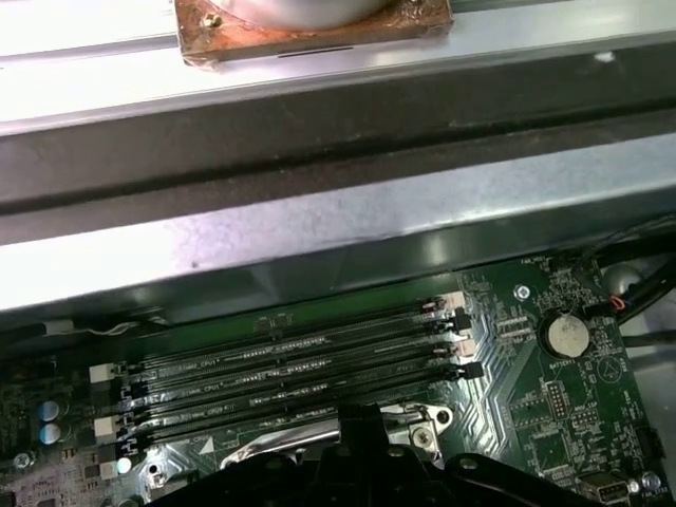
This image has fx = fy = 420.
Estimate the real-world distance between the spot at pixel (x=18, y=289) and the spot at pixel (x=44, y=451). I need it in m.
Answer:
0.18m
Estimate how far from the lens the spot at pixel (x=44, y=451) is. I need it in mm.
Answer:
172mm
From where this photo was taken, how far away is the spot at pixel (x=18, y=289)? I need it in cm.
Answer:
4cm
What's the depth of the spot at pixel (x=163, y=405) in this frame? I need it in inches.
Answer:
7in
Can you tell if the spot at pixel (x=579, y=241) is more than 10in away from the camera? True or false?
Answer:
False
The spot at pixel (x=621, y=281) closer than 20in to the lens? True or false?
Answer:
True
